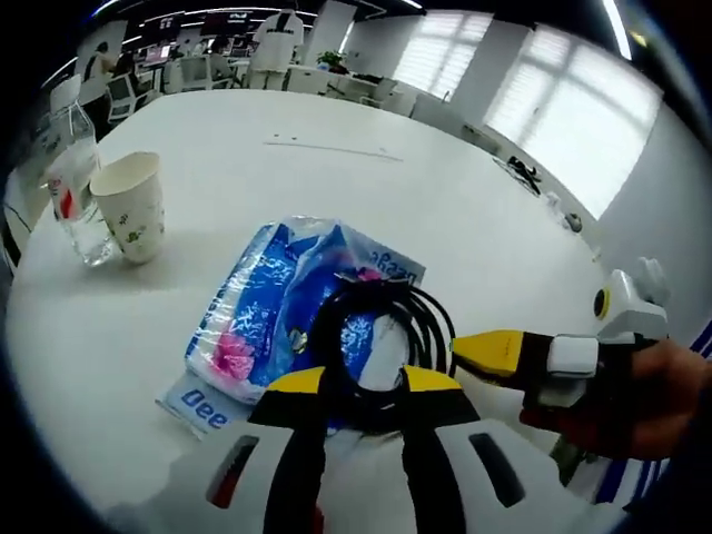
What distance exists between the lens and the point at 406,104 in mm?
2784

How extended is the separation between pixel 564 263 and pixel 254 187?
77.8 centimetres

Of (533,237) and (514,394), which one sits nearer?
(514,394)

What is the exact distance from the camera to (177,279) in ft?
0.49

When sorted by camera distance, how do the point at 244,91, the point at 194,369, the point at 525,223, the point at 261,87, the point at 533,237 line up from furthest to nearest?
the point at 261,87
the point at 244,91
the point at 525,223
the point at 533,237
the point at 194,369

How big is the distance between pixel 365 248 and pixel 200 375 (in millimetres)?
164

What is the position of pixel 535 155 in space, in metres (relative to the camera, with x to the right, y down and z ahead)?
(1.757, -1.128, 1.729)

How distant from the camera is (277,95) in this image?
2.108 ft

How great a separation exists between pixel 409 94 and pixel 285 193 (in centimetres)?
359.1

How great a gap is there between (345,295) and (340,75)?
346.2 cm

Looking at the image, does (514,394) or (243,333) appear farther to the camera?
(514,394)

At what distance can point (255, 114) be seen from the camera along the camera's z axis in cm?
44.1

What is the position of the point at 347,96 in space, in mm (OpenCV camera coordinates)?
(-238, -2501, 2819)

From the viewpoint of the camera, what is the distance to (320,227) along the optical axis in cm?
17.7

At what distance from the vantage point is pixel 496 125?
204.8 centimetres

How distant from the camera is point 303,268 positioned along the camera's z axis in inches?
6.05

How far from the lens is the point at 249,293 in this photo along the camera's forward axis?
0.14 m

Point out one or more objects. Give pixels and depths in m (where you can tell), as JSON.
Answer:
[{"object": "blue tissue packet", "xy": [261, 317], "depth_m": 0.137}, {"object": "black coiled cable", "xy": [384, 333]}, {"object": "white table", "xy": [334, 189], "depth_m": 0.304}, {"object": "clear water bottle", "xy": [71, 184]}, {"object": "paper cup", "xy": [132, 206]}]
